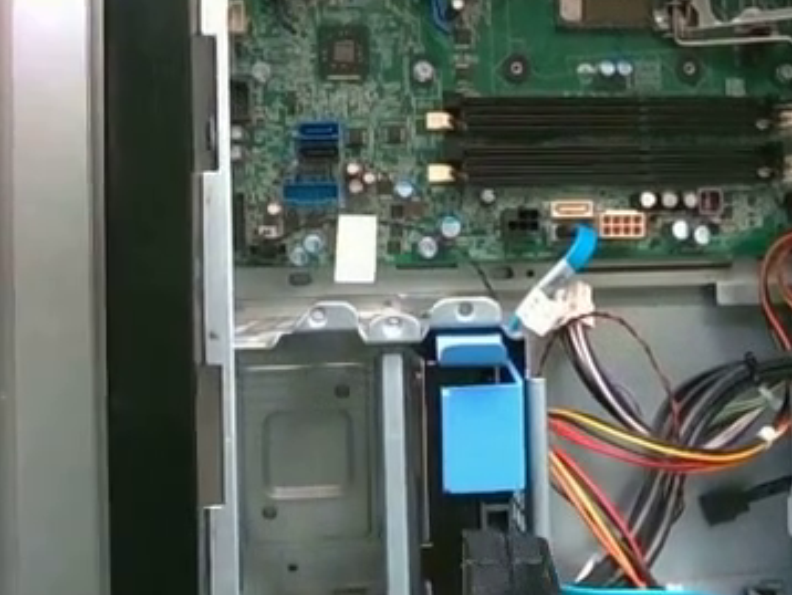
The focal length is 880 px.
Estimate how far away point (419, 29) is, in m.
0.359
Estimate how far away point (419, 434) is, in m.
0.218
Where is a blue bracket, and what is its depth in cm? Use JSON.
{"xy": [483, 416], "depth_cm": 21.5}
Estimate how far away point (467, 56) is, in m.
0.361
